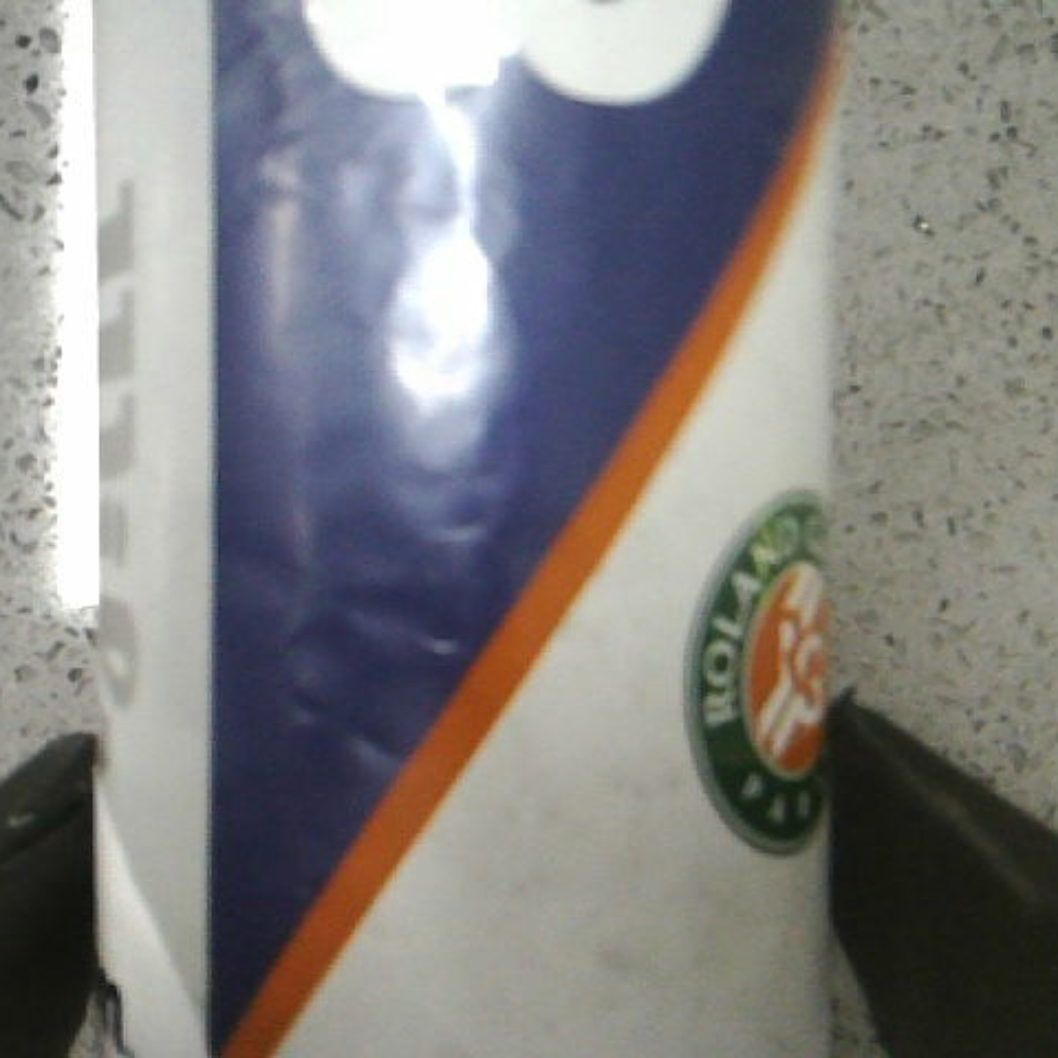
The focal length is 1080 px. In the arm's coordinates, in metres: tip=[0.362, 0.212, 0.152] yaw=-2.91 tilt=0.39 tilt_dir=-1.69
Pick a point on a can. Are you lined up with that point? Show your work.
Can: at (463, 274)
Spot straight below the gripper: (467, 799)
Error right in the image: about -0.005 m
Error up in the image: about 0.047 m
Image right, in the arm's axes = (cos(yaw), sin(yaw)) = (cos(-2.91), sin(-2.91)) = (-0.973, -0.230)
Image up, in the arm's axes = (-sin(yaw), cos(yaw)) = (0.230, -0.973)
Move = error right * image right + error up * image up = -0.005 * (-0.973, -0.230) + 0.047 * (0.230, -0.973) = (0.016, -0.045) m
Goal = tip + move = (0.362, 0.212) + (0.016, -0.045) = (0.378, 0.167) m
Distance to move = sqrt(0.016^2 + (-0.045)^2) = 0.048 m
Lined up (within 0.02 m)? 0.048 >= 0.02, so no
